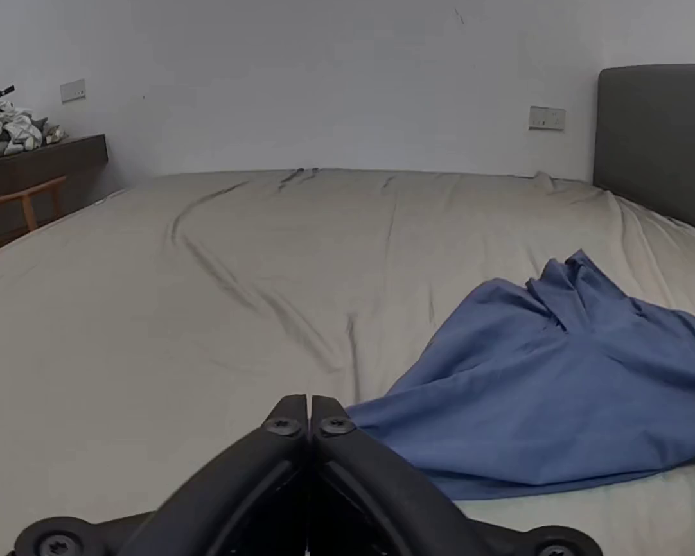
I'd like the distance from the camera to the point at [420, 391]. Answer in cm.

Close to 35.8 cm.

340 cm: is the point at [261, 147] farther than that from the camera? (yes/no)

no

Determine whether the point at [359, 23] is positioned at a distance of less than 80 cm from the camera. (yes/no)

no

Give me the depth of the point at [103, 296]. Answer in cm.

Somewhere near 52.8 cm.

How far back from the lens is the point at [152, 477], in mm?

Estimated at 261 mm.

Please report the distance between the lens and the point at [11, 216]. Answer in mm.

Around 1041 mm.

